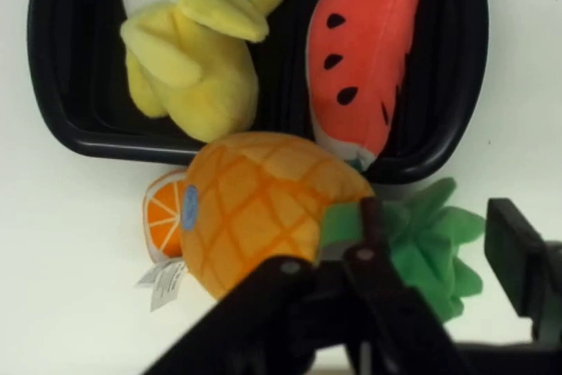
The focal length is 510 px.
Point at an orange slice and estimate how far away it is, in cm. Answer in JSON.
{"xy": [163, 194], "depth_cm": 27.3}
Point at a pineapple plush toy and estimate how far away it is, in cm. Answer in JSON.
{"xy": [240, 209], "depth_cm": 19.0}
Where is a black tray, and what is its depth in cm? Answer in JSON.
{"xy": [92, 117], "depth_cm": 30.5}
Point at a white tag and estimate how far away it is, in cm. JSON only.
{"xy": [173, 273], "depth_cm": 29.3}
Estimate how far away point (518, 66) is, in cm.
29.7
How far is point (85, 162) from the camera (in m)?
0.317
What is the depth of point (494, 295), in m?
0.298
